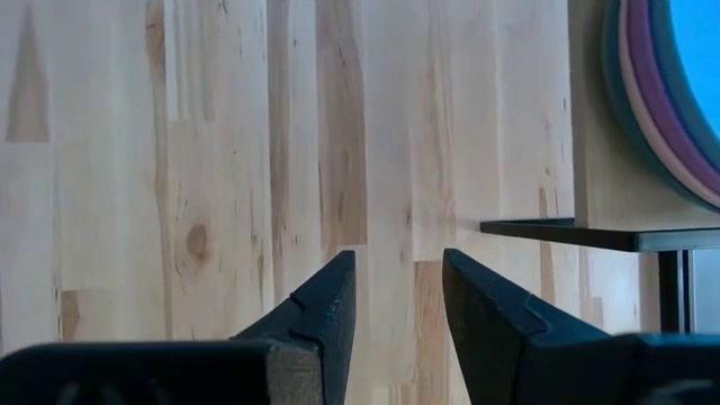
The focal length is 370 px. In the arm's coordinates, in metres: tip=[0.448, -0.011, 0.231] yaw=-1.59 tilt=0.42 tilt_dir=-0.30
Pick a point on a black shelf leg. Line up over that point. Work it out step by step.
Black shelf leg: at (676, 263)
Where the gripper would land: (347, 234)
Gap right in the image ≈ 0.345 m
Gap up in the image ≈ -0.032 m
Image right, in the arm's axes = (cos(yaw), sin(yaw)) = (cos(-1.59), sin(-1.59)) = (-0.019, -1.000)
Image up, in the arm's axes = (-sin(yaw), cos(yaw)) = (1.000, -0.019)
Move = gap right * image right + gap up * image up = 0.345 * (-0.019, -1.000) + (-0.032) * (1.000, -0.019) = (-0.039, -0.344) m
New position = tip + move = (0.448, -0.011) + (-0.039, -0.344) = (0.409, -0.355) m
Length of the move = sqrt((-0.039)^2 + (-0.344)^2) = 0.346 m
Already lined up (within 0.02 m)? 0.346 >= 0.02, so no
